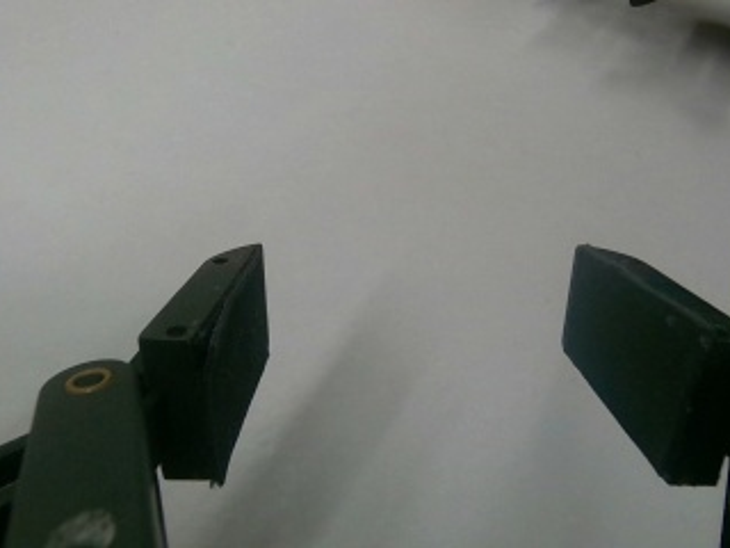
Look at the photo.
3D distance between the spot at pixel (325, 195) and the spot at pixel (450, 464) ... 0.11 m
the spot at pixel (55, 28) vs the spot at pixel (671, 457) farther ... the spot at pixel (55, 28)
viewer distance to the spot at pixel (185, 263) ... 0.16 m
farther from viewpoint the spot at pixel (325, 195) vs the spot at pixel (450, 464) ... the spot at pixel (325, 195)
camera range to the spot at pixel (491, 524) ... 0.13 m
depth to the spot at pixel (14, 345) ... 0.14 m
measured distance the spot at pixel (55, 28) to the spot at pixel (671, 457) ... 0.28 m
